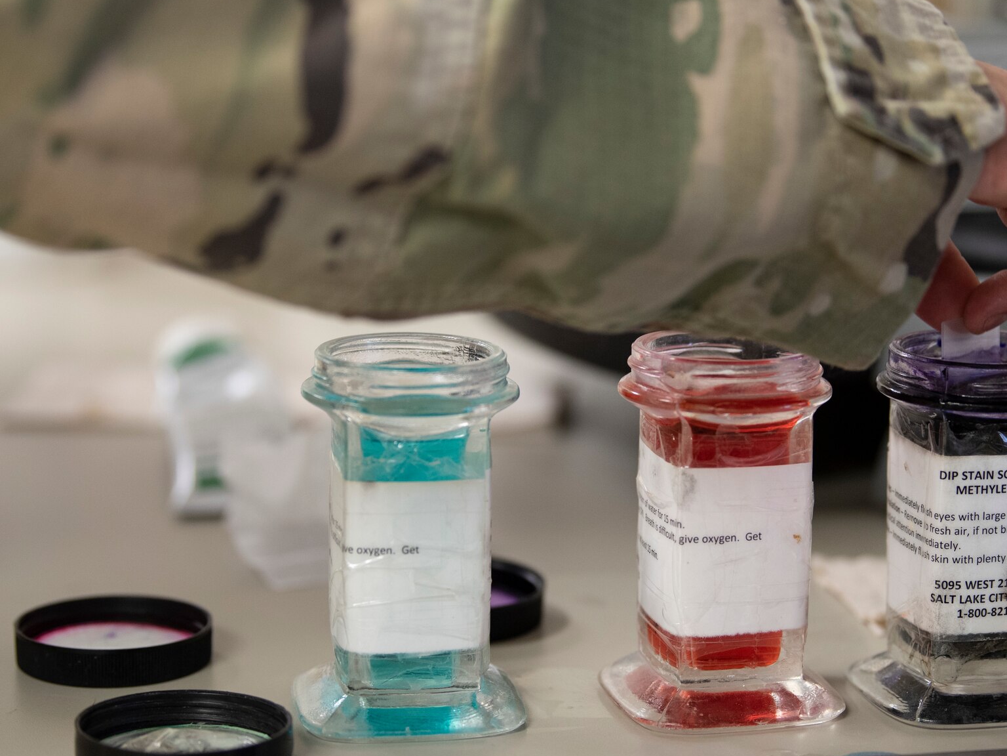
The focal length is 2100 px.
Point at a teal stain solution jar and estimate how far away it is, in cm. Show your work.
Location: (410, 542)
Endpoints: (406, 735), (410, 333)
Size in the image = √((410 - 406)² + (735 - 333)²) = 402 px
Actual size ≈ 10.3 cm
Distance from the camera = focal length × actual size / size in the image = 2100 × 10.3 / 402 = 53.8 cm
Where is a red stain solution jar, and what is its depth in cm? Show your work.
Location: (722, 537)
Endpoints: (722, 340), (722, 726)
Size in the image = 726 - 340 = 386 px
Actual size ≈ 10.1 cm
Distance from the camera = focal length × actual size / size in the image = 2100 × 10.1 / 386 = 54.9 cm
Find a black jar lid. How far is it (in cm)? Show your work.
Location: (182, 741)
Endpoints: (77, 744), (290, 739)
Size in the image = √((290 - 77)² + (744 - 739)²) = 213 px
Actual size ≈ 5.4 cm
Distance from the camera = focal length × actual size / size in the image = 2100 × 5.4 / 213 = 53.2 cm
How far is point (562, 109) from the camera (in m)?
0.464
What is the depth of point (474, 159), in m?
0.456
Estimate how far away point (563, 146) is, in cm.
46.2
